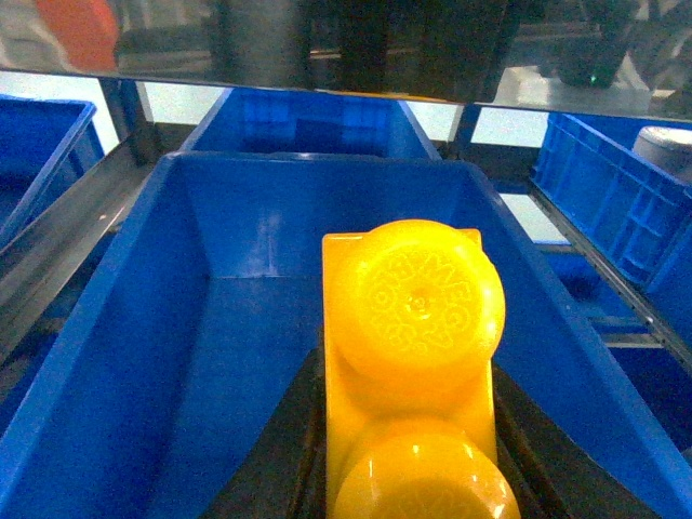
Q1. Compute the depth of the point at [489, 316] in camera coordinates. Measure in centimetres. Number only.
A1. 6.7

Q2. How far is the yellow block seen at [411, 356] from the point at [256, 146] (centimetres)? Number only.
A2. 90.4

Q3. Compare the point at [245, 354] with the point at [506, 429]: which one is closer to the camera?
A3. point at [506, 429]

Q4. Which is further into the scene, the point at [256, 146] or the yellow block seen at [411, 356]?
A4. point at [256, 146]

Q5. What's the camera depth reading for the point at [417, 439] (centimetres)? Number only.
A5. 6.7

